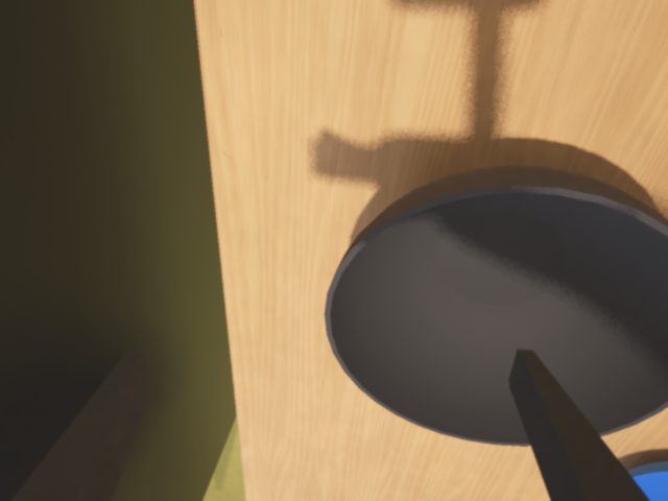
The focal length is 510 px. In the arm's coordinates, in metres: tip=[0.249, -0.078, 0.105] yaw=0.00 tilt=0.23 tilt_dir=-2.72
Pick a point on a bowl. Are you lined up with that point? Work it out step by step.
Bowl: pixel (503, 294)
Where the gripper would land: (407, 72)
Offset right in the picture ≈ 0.069 m
Offset up in the picture ≈ -0.127 m
Picture right, in the arm's axes = (cos(yaw), sin(yaw)) = (cos(0.00), sin(0.00)) = (1.000, 0.000)
Picture up, in the arm's axes = (-sin(yaw), cos(yaw)) = (0.000, 1.000)
Move = offset right * picture right + offset up * picture up = 0.069 * (1.000, 0.000) + (-0.127) * (0.000, 1.000) = (0.069, -0.127) m
New position = tip + move = (0.249, -0.078) + (0.069, -0.127) = (0.318, -0.205) m
Length of the move = sqrt(0.069^2 + (-0.127)^2) = 0.145 m
Lined up (within 0.02 m)? 0.145 >= 0.02, so no
